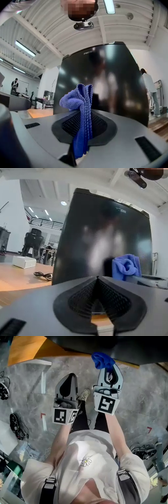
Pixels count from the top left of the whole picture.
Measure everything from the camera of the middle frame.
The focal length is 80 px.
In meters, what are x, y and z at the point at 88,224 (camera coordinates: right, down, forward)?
(0.015, -0.098, 0.254)

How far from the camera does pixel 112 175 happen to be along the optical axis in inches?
44.83

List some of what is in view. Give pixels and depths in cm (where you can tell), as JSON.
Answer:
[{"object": "fridge", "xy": [102, 243], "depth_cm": 25.5}, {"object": "white box", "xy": [24, 261]}, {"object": "coiled cable", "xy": [43, 276]}]

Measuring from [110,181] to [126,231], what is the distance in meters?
1.93

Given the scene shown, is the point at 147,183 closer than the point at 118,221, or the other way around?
the point at 118,221

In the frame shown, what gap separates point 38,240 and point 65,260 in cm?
209.2

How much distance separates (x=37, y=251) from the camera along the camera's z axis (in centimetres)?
199.5

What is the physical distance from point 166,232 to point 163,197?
43.73 inches

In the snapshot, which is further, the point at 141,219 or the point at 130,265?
the point at 141,219

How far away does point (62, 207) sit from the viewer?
17.948 feet

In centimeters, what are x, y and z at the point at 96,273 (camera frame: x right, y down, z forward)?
(3.9, 7.3, 24.7)

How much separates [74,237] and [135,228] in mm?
256

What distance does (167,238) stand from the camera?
4.652 feet

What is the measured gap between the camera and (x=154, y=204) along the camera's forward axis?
1518mm

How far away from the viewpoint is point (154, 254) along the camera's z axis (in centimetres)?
188.9

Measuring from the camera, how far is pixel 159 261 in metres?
1.73

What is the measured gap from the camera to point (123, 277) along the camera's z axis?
18.6 cm

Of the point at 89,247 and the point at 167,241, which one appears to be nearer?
the point at 89,247
